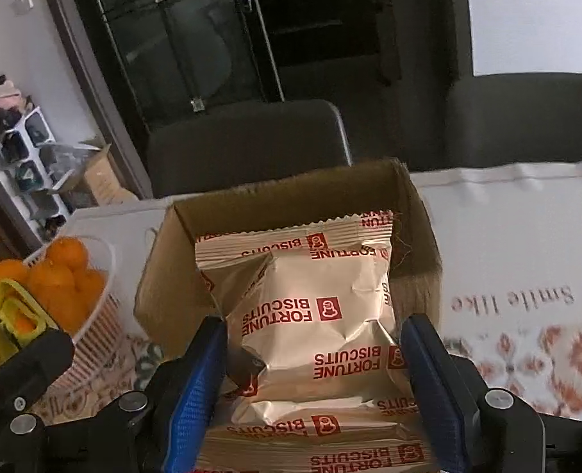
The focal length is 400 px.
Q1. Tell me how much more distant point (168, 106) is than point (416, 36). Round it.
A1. about 0.3 m

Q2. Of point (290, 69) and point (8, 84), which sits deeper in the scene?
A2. point (290, 69)

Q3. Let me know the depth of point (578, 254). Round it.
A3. about 0.4 m

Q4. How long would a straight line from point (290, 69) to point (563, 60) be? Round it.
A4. about 2.5 m

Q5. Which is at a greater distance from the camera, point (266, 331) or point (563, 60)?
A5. point (563, 60)

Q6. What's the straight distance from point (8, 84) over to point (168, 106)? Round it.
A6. about 0.9 m

